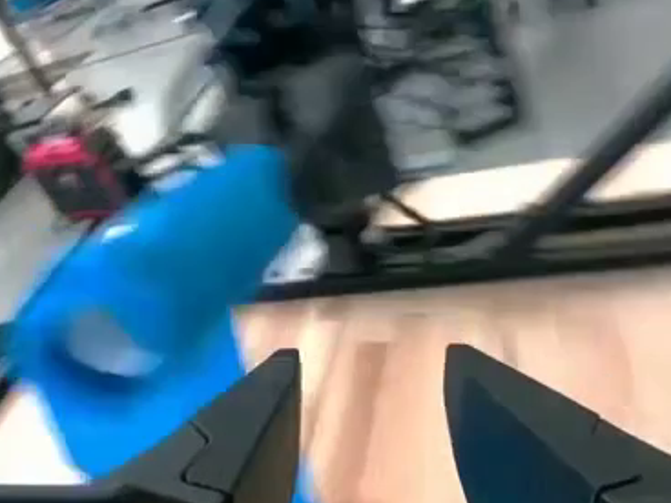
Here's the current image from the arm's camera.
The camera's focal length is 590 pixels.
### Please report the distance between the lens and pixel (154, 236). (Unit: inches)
about 4.8in

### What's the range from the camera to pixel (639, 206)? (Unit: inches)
about 19.6in

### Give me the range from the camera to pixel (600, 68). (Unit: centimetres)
about 242.8cm

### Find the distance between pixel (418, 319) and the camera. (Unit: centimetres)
about 50.4cm

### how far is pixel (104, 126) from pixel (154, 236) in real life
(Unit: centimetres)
about 279.5cm

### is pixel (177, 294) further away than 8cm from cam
yes

